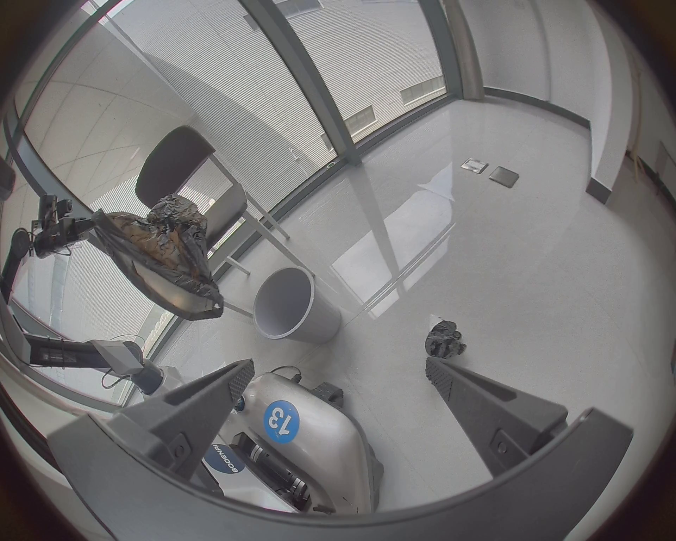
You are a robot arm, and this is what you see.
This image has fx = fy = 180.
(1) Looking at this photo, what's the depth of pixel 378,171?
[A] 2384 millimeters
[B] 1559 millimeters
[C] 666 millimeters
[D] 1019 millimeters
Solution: [D] 1019 millimeters
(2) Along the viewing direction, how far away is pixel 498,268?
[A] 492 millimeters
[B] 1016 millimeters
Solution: [A] 492 millimeters
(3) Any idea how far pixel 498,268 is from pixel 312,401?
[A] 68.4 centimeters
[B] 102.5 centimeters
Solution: [A] 68.4 centimeters
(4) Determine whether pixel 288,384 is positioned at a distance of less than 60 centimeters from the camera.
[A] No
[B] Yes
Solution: [B] Yes
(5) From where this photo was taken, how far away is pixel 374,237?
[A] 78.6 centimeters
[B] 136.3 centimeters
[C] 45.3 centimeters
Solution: [A] 78.6 centimeters
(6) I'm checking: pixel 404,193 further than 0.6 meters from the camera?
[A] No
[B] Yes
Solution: [B] Yes
